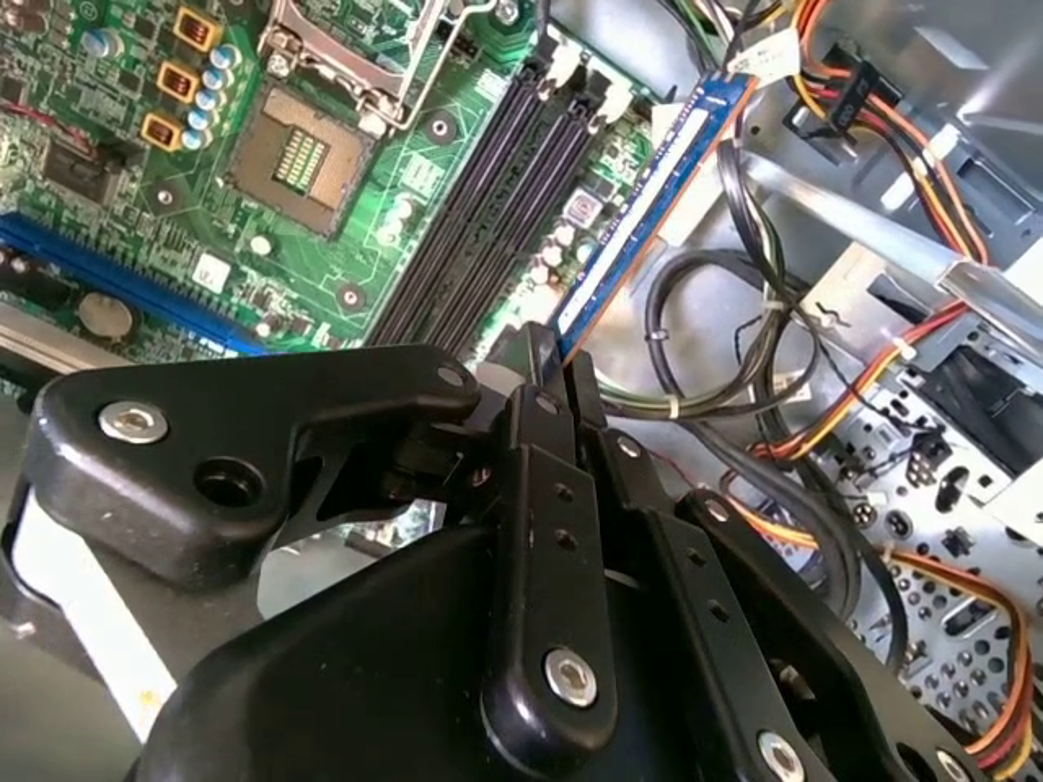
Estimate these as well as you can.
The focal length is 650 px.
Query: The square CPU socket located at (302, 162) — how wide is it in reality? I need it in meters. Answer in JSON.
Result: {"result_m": 0.043}
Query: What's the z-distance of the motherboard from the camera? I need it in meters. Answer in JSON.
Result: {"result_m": 0.234}
